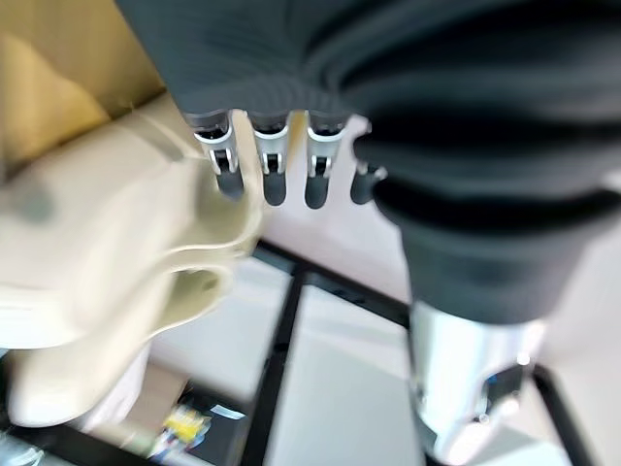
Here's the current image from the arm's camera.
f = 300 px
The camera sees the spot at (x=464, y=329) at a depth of 7.8cm.
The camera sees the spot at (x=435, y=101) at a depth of 4.8cm.
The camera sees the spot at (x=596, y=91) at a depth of 3.8cm.
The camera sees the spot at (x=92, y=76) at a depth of 15.5cm.
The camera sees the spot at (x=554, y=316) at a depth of 50.6cm.
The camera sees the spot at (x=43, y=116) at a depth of 14.0cm.
